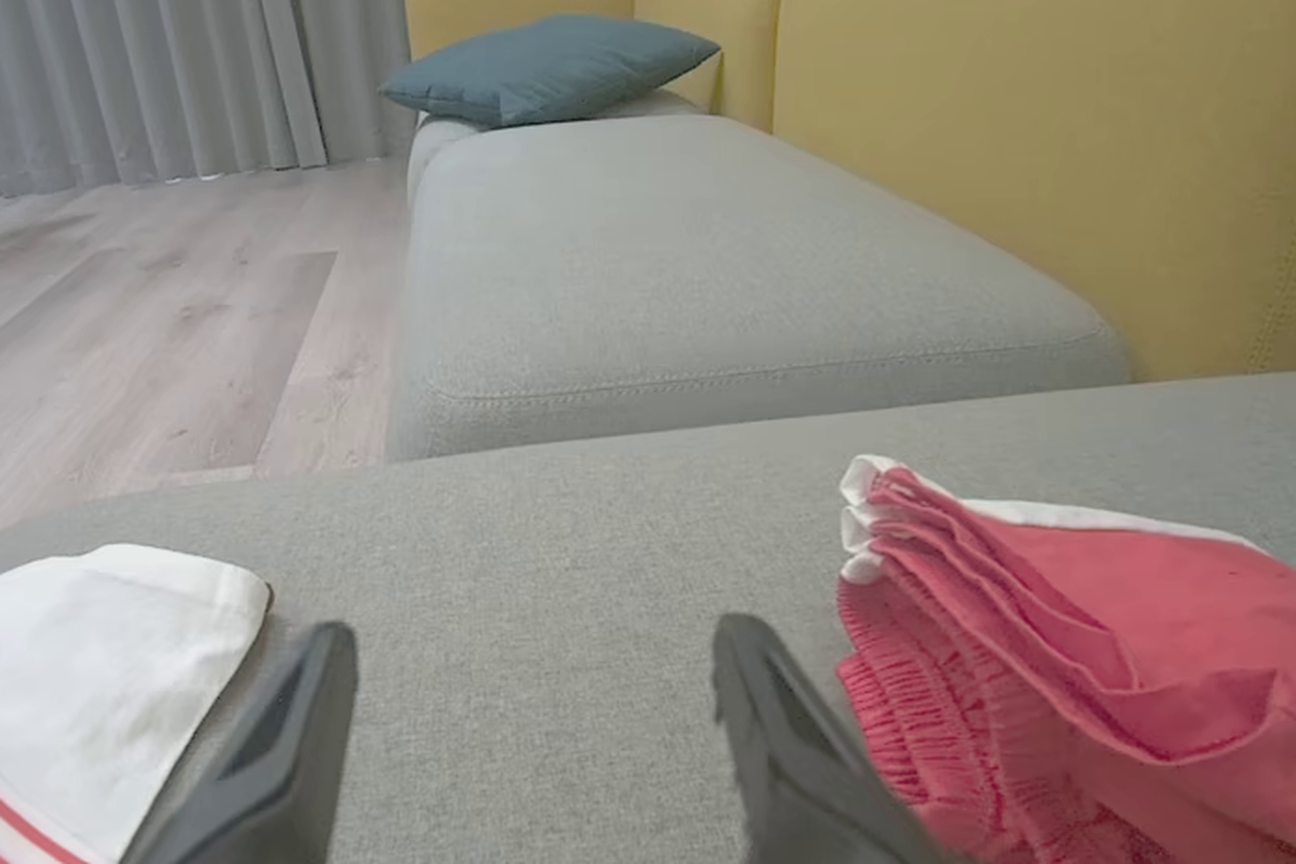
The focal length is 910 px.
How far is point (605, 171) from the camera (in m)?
1.124
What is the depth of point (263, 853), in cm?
7.6
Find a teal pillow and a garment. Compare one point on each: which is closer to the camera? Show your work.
Teal pillow: pixel (551, 69), depth: about 159.3 cm
Garment: pixel (1163, 729), depth: about 17.0 cm
Compare the depths: 17.0 < 159.3
Closer to the camera: garment
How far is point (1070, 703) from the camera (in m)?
0.182
